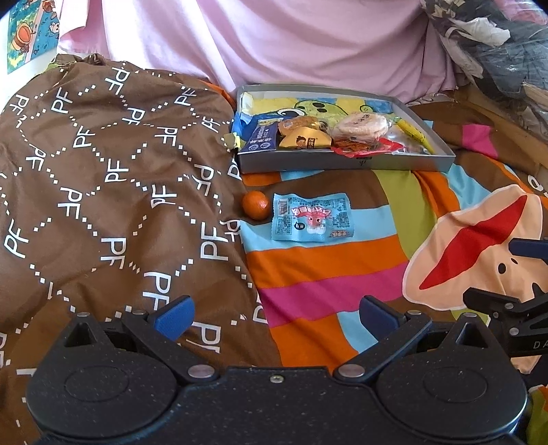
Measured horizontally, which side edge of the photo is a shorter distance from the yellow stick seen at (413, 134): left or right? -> right
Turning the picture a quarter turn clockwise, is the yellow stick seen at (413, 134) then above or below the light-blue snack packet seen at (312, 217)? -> below
